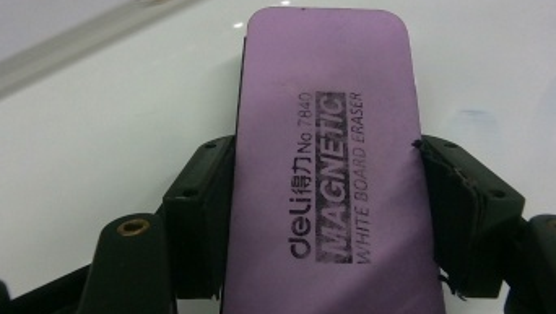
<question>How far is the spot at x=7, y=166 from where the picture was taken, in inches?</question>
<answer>5.1</answer>
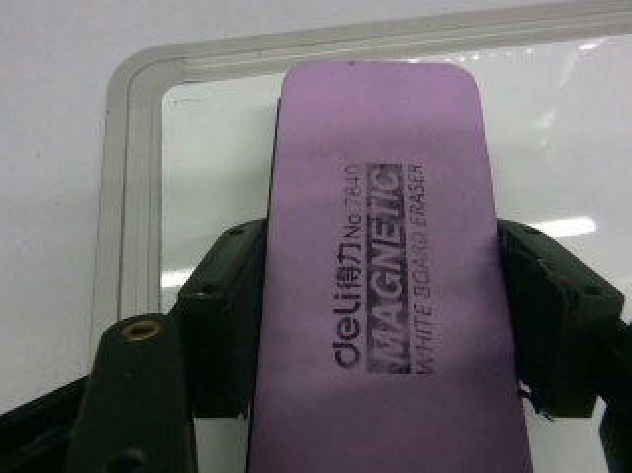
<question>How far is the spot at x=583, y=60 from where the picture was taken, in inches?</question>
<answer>5.6</answer>
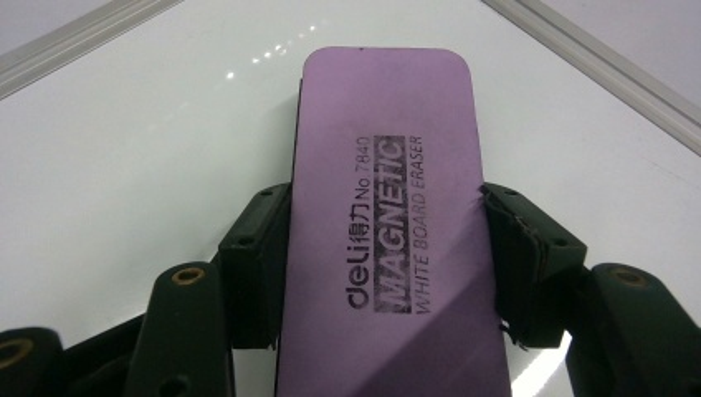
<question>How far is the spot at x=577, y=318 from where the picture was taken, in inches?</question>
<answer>2.5</answer>
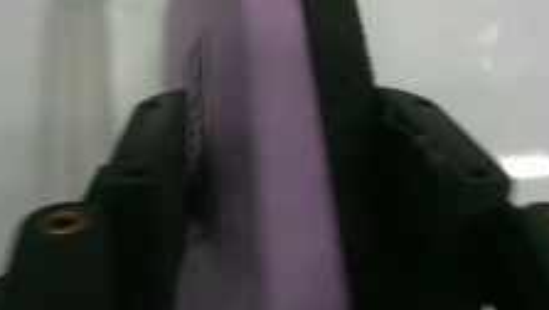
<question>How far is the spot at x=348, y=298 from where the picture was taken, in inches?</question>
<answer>3.0</answer>
